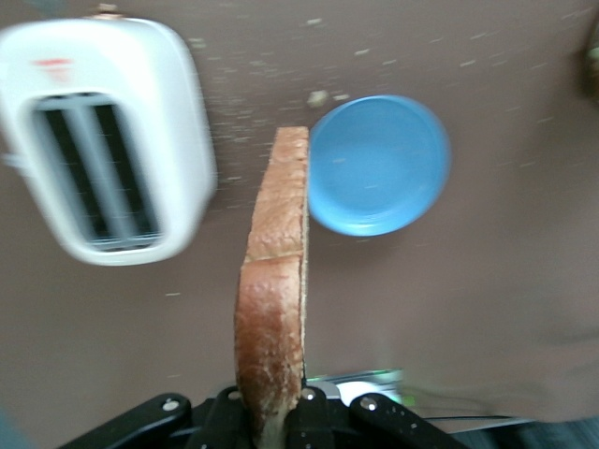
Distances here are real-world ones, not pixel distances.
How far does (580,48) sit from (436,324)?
18.53 inches

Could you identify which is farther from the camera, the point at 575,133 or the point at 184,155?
the point at 575,133

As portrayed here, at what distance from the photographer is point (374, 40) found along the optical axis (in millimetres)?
431

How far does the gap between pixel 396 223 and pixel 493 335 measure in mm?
359

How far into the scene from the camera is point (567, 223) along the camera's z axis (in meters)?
0.583

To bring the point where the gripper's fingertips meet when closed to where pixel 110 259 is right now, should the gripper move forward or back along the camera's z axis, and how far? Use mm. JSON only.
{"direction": "forward", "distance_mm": 198}

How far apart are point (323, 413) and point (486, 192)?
20.74 inches

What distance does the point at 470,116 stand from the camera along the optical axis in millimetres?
486

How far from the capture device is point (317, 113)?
46.8 centimetres

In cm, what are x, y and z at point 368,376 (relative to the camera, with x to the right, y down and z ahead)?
(13.2, 29.8, 72.7)

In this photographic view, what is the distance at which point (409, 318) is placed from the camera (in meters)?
0.658

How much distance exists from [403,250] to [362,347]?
222mm

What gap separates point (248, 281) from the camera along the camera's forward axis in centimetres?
9.7

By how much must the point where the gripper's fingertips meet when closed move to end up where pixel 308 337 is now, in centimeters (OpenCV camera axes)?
(2.1, 13.5, 49.5)

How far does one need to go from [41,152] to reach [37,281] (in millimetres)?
339

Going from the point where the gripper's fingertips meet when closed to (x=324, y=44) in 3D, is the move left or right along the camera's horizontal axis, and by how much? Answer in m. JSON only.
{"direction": "right", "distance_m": 0.036}

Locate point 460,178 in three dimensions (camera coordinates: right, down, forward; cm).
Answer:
(23.0, -7.4, 52.9)

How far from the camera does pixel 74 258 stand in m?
0.541

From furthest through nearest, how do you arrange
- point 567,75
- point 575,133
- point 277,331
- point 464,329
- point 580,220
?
point 464,329, point 580,220, point 575,133, point 567,75, point 277,331

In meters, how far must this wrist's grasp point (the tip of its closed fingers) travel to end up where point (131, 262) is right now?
0.263

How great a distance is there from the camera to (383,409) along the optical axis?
0.348 feet

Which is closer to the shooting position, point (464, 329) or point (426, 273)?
point (426, 273)

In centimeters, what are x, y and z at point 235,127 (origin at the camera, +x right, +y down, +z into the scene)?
(-8.7, -13.0, 46.7)

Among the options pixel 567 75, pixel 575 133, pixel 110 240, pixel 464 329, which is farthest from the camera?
pixel 464 329

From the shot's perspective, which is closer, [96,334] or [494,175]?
[494,175]

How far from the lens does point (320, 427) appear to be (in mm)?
94

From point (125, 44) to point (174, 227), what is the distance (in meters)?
0.162
